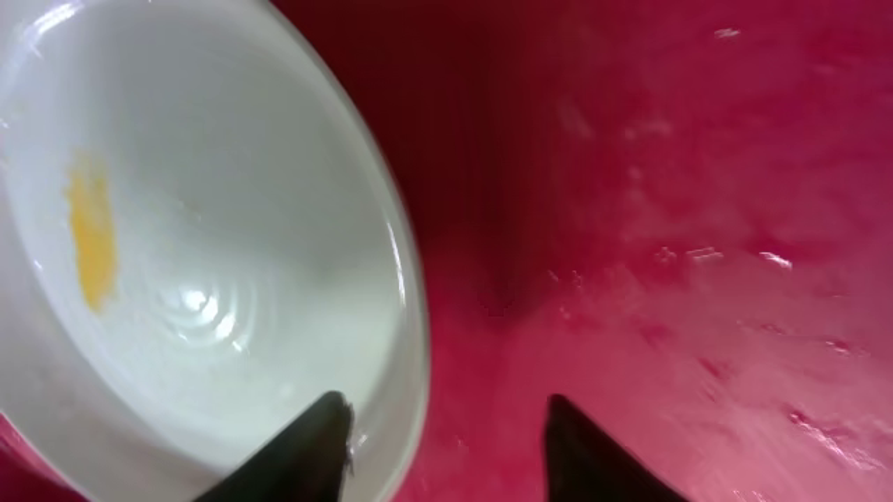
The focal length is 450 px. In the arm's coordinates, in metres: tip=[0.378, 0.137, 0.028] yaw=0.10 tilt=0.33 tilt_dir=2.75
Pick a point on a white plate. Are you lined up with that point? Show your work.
White plate: at (212, 285)
Where the gripper would land: (475, 347)
Gap right in the picture ~ -0.086 m
Gap up in the picture ~ 0.009 m
Picture right, in the arm's axes = (cos(yaw), sin(yaw)) = (cos(0.10), sin(0.10)) = (0.995, 0.100)
Picture up, in the arm's axes = (-sin(yaw), cos(yaw)) = (-0.100, 0.995)
Move = gap right * picture right + gap up * picture up = -0.086 * (0.995, 0.100) + 0.009 * (-0.100, 0.995) = (-0.086, 0.000) m
New position = tip + move = (0.378, 0.137) + (-0.086, 0.000) = (0.292, 0.137) m
Distance to move = sqrt((-0.086)**2 + 0.000**2) = 0.086 m
Lined up (within 0.02 m)? 0.086 >= 0.02, so no
